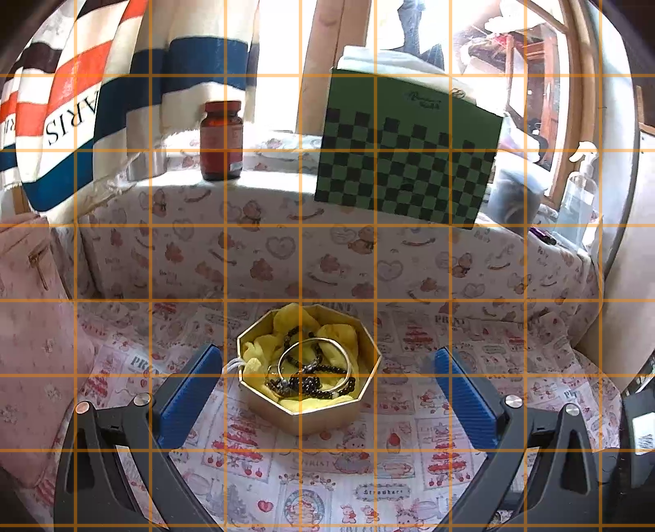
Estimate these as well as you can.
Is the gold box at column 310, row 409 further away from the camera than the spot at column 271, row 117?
No
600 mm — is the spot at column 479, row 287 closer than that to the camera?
Yes
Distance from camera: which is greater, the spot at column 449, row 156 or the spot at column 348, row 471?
spot at column 449, row 156
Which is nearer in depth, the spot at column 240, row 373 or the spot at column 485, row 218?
spot at column 240, row 373
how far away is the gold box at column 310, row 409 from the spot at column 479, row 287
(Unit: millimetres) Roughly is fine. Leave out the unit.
283
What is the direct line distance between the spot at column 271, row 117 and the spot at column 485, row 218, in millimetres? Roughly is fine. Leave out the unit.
370
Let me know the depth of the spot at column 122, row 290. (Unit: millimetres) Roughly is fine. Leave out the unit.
330
